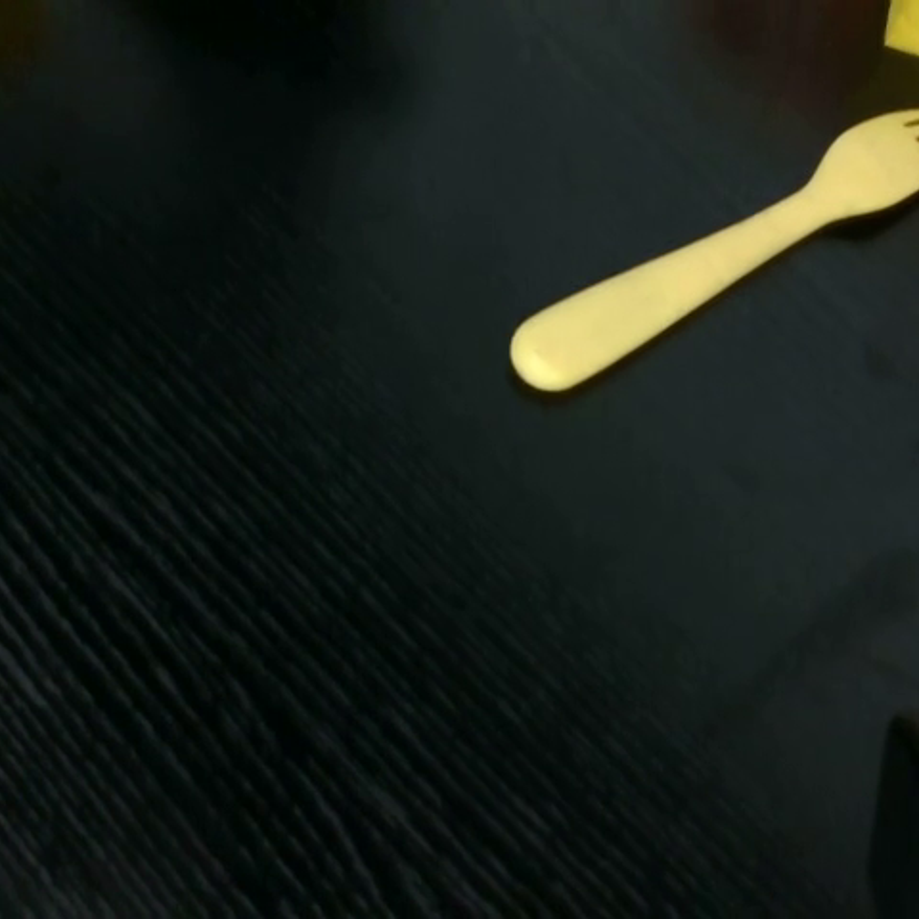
the fork handle grip opening: 19 mm
the fork handle distance from viewpoint: 328 mm
